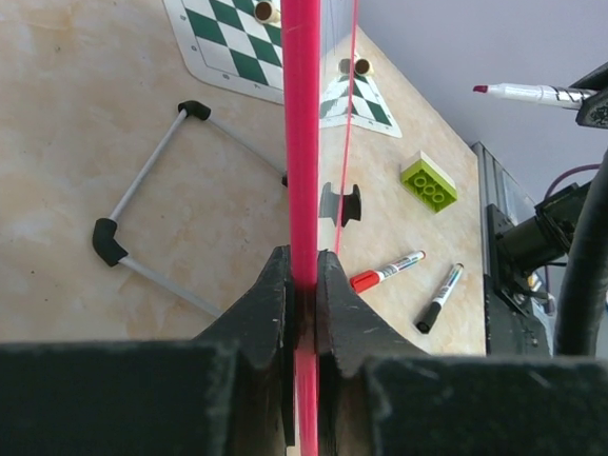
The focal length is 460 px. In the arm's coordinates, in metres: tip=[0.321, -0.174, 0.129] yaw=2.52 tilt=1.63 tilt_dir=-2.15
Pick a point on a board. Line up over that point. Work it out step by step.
Board: pixel (230, 45)
Where the gripper would land: (155, 380)
Gap right in the image ≈ -0.008 m, after correcting for the viewing angle (in raw pixels, the point is right of the landing spot)
Gap up in the image ≈ 0.322 m
Image right, in the arm's axes = (cos(yaw), sin(yaw)) = (cos(2.52), sin(2.52)) = (-0.813, 0.582)
Image up, in the arm's axes = (-sin(yaw), cos(yaw)) = (-0.582, -0.813)
Move = gap right × image right + gap up × image up = -0.008 × (-0.813, 0.582) + 0.322 × (-0.582, -0.813) = (-0.181, -0.266) m
New position = tip + move = (0.321, -0.174) + (-0.181, -0.266) = (0.140, -0.440) m
Distance to move = √((-0.181)² + (-0.266)²) = 0.322 m
Lined up to begin with (within 0.02 m)? 0.322 ≥ 0.02, so no
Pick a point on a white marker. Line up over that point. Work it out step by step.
White marker: pixel (547, 95)
Where the gripper would land: (155, 380)
Gap right in the image ≈ 0.103 m
Gap up in the image ≈ 0.113 m
Image right, in the arm's axes = (cos(yaw), sin(yaw)) = (cos(2.52), sin(2.52)) = (-0.813, 0.582)
Image up, in the arm's axes = (-sin(yaw), cos(yaw)) = (-0.582, -0.813)
Move = gap right × image right + gap up × image up = 0.103 × (-0.813, 0.582) + 0.113 × (-0.582, -0.813) = (-0.150, -0.032) m
New position = tip + move = (0.321, -0.174) + (-0.150, -0.032) = (0.171, -0.206) m
Distance to move = √((-0.150)² + (-0.032)²) = 0.153 m
Lined up to begin with (within 0.02 m)? 0.153 ≥ 0.02, so no
